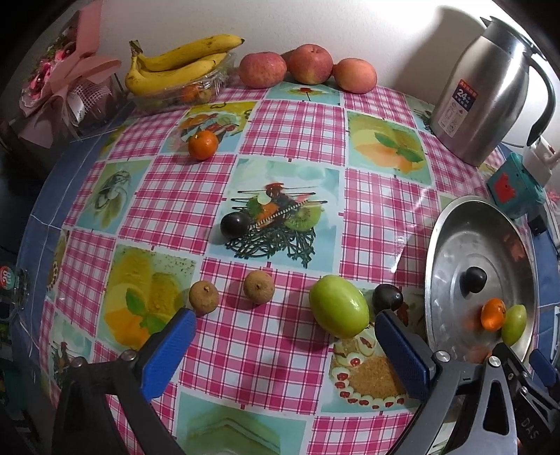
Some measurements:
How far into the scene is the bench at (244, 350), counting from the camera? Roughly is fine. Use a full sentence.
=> The scene depth at the bench at (244, 350) is 0.16 metres.
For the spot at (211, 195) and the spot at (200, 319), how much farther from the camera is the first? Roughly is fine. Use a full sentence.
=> The distance from the camera to the spot at (211, 195) minus the distance to the spot at (200, 319) comes out to 0.04 metres.
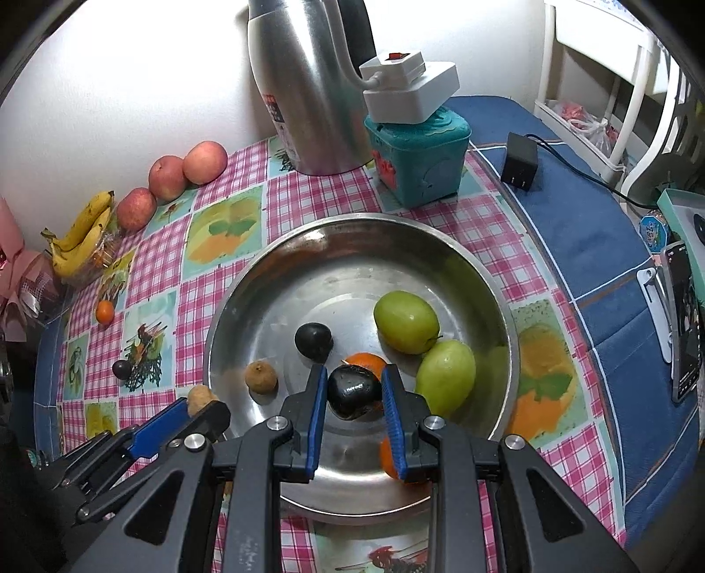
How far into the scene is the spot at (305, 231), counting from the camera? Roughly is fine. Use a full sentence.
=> The scene depth at the spot at (305, 231) is 0.23 metres.
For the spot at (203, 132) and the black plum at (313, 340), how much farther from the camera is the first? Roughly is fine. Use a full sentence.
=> The distance from the camera to the spot at (203, 132) minus the distance to the black plum at (313, 340) comes out to 0.14 metres.
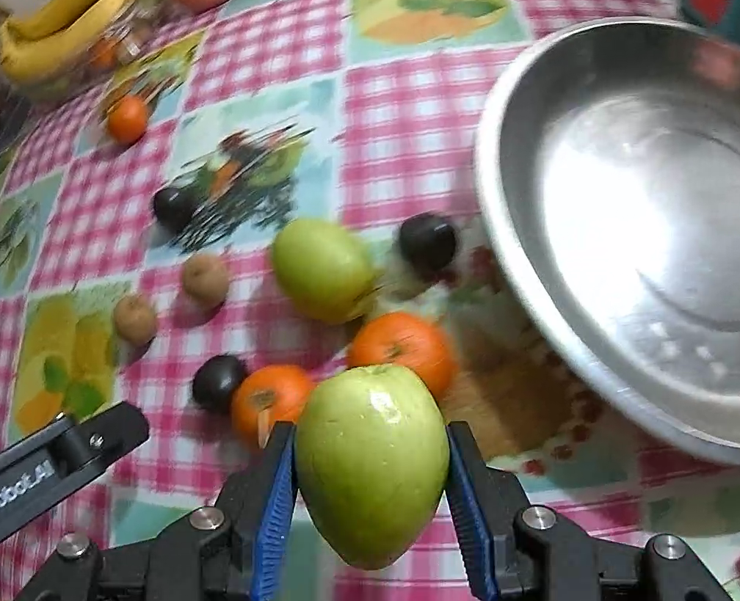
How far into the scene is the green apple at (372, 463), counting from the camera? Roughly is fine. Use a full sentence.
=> The scene depth at the green apple at (372, 463) is 0.09 metres.
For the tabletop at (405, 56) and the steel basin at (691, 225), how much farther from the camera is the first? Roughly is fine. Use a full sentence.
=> The distance from the camera to the tabletop at (405, 56) minus the distance to the steel basin at (691, 225) comes out to 0.08 metres.
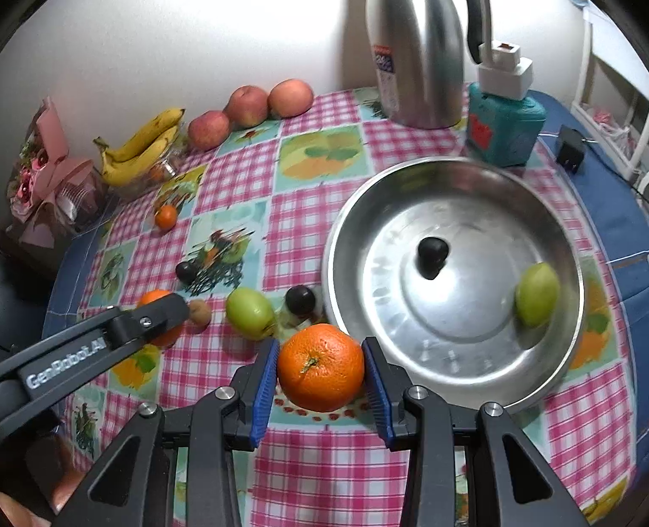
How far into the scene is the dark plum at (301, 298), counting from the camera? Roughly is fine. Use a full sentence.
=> The scene depth at the dark plum at (301, 298) is 0.21 metres.
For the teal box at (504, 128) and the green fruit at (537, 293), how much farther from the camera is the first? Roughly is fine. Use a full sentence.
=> The distance from the camera to the teal box at (504, 128) minus the distance to the green fruit at (537, 293) comes out to 0.05 metres.
